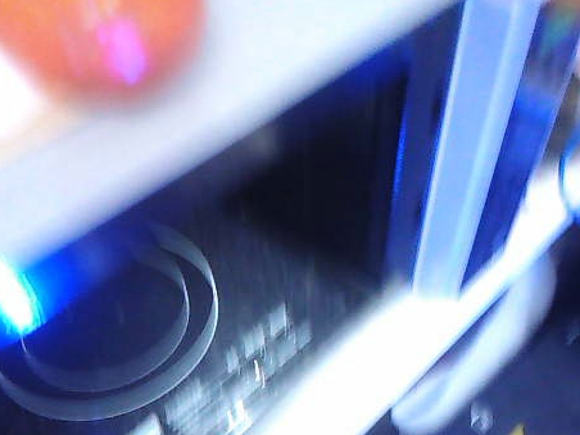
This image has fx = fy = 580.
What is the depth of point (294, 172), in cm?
43.1
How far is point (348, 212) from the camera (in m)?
0.417
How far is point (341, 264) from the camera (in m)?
0.454
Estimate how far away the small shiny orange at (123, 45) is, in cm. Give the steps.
Actual size ≈ 6.0 cm
Opposite edges: (1, 45), (195, 45)
Size in pixels = 195 − 1 = 194 px
Distance = focal length × actual size / size in pixels = 580 × 6.0 / 194 = 17.9 cm
